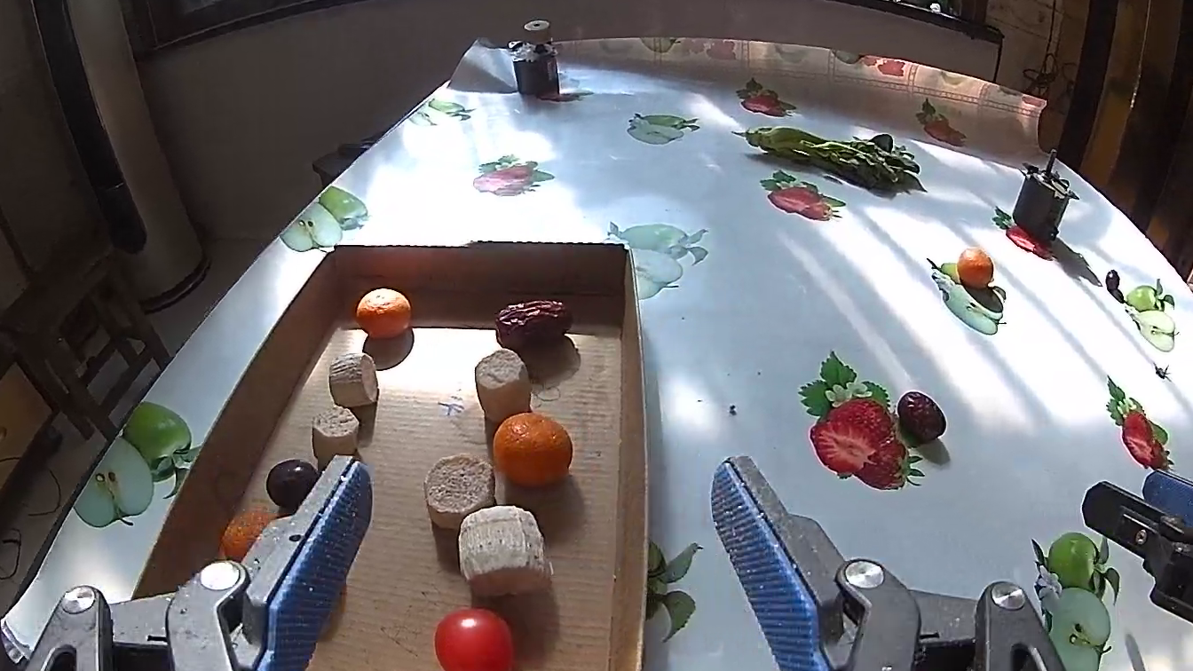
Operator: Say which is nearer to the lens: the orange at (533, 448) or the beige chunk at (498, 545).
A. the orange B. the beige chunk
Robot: B.
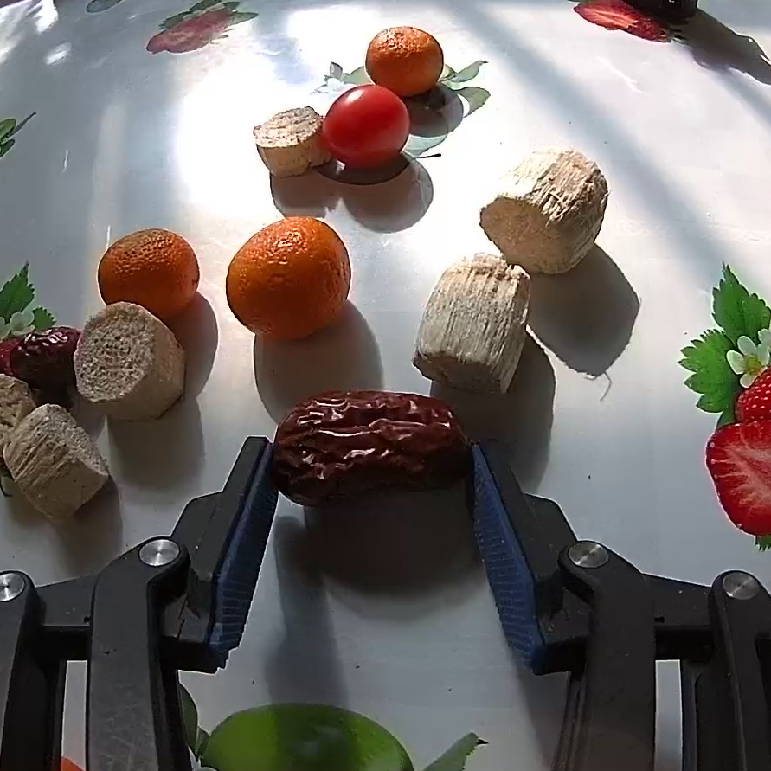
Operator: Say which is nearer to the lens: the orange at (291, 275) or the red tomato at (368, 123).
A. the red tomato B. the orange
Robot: B.
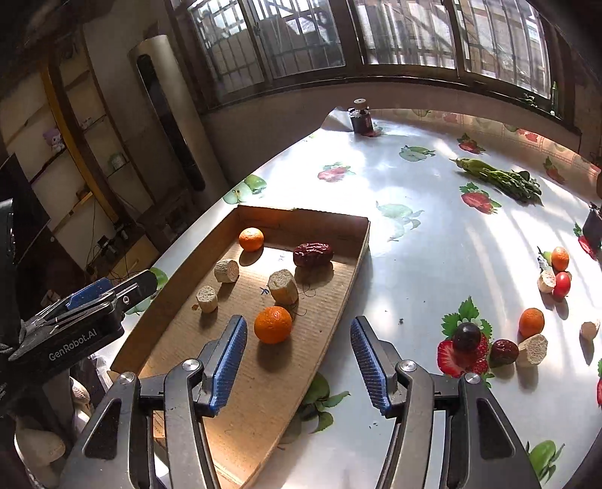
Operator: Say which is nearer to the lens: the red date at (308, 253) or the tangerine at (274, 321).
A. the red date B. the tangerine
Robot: B.
